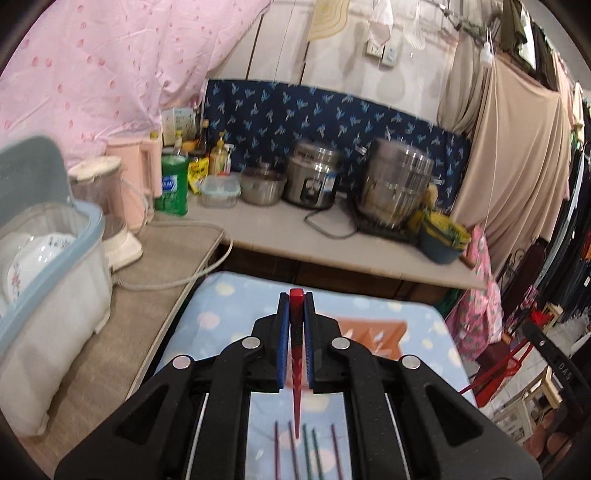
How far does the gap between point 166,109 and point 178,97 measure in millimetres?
84

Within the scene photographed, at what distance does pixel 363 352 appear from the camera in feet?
0.218

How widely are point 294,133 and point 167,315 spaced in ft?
3.180

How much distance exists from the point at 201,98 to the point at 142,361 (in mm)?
1152

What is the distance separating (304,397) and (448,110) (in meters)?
1.431

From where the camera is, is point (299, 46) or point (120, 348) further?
point (299, 46)

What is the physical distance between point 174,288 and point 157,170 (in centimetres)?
30.2

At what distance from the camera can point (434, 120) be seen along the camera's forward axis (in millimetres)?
1008

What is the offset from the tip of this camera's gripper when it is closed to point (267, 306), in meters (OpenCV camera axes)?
(-0.065, 0.117, 0.370)

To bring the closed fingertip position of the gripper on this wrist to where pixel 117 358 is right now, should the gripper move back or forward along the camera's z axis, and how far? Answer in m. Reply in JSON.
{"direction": "forward", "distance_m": 0.105}

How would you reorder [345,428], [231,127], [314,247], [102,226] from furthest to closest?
[231,127] > [314,247] > [345,428] > [102,226]

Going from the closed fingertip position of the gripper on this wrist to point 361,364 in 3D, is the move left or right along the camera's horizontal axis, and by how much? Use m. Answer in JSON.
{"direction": "right", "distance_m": 0.020}

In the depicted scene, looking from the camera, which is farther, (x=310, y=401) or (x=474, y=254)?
(x=474, y=254)

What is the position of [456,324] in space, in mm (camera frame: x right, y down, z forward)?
(772, 407, 842)

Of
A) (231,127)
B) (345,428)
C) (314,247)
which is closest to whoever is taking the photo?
(345,428)

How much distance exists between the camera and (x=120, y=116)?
452 mm

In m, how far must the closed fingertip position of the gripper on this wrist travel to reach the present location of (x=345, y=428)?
0.329

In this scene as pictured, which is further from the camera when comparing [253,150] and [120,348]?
[253,150]

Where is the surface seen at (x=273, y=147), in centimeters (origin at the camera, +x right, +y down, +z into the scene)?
(-11.3, -46.5, 107.9)

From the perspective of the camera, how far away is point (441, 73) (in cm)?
84.8

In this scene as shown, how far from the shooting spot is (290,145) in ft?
3.474

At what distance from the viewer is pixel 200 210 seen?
2.438 feet

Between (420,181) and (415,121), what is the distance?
449 millimetres

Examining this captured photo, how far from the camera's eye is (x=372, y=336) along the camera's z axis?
346 millimetres

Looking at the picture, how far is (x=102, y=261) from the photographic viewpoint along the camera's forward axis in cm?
24.7

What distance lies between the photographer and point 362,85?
955mm

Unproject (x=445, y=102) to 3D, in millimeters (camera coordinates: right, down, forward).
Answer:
(851, -782, 909)
